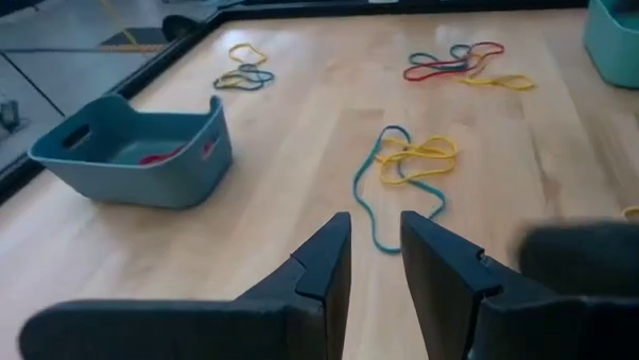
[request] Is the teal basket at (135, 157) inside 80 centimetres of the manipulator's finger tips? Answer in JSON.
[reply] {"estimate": true}
